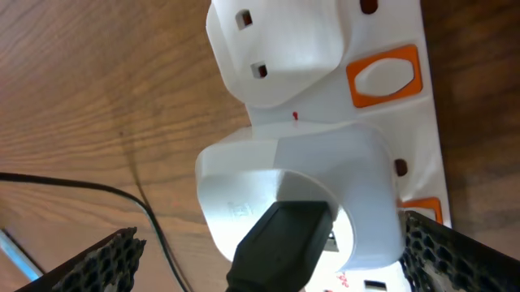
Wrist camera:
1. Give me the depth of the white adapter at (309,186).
7 centimeters
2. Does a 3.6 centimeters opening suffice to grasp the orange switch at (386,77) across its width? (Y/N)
Y
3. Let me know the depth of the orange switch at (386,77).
8 centimeters
